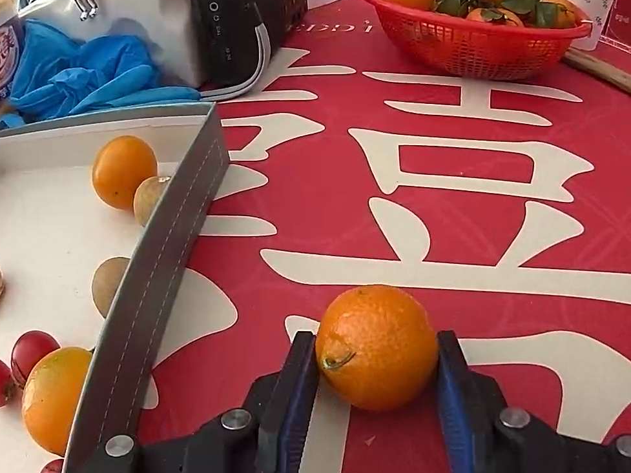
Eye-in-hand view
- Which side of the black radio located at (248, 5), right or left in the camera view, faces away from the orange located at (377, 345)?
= left
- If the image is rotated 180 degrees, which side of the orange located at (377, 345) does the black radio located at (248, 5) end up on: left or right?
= right
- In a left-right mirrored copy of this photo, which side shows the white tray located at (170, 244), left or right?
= right
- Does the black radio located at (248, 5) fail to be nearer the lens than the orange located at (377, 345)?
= yes
